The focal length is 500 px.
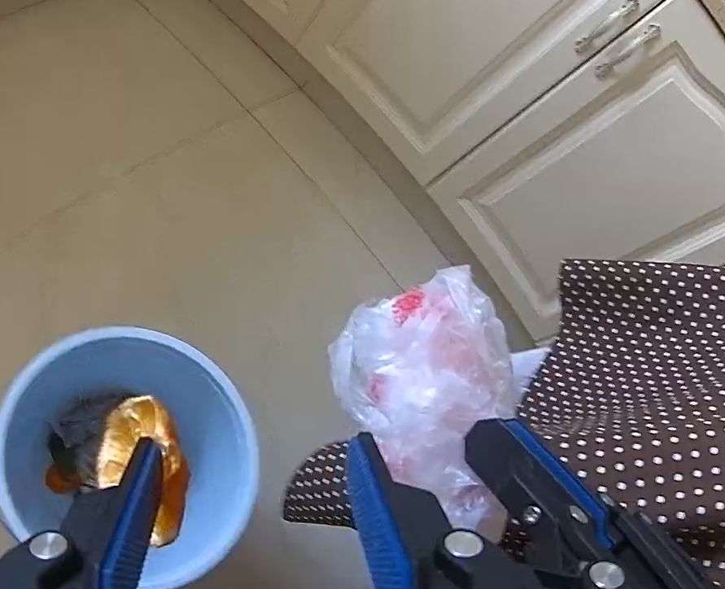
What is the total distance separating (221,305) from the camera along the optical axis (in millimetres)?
761

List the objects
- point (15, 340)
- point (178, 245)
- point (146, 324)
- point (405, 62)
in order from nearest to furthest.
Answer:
point (15, 340) < point (146, 324) < point (178, 245) < point (405, 62)

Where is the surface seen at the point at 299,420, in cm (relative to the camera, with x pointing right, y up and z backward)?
(-9.6, -19.8, -77.0)

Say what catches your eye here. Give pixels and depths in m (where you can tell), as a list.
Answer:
- orange wrapper [141, 419]
- brown polka-dot cloth [696, 398]
- bag [419, 365]: 0.156 m
- light blue bin [216, 422]: 0.484 m

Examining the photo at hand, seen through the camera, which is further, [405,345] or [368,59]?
[368,59]

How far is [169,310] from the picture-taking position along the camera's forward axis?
2.322ft

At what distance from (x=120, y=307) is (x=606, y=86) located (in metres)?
0.824

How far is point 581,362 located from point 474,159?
1.797 feet

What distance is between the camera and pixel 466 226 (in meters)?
0.997

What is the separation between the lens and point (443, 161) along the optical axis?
0.942m

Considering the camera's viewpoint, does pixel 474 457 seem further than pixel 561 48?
No

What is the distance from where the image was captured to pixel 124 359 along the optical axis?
1.486ft

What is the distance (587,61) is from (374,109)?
17.28 inches

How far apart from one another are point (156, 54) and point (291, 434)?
774mm

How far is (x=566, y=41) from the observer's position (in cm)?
67.4

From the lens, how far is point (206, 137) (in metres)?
0.858

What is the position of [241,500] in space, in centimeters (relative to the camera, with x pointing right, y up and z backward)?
(-10.6, -19.1, -42.5)

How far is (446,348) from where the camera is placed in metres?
0.158
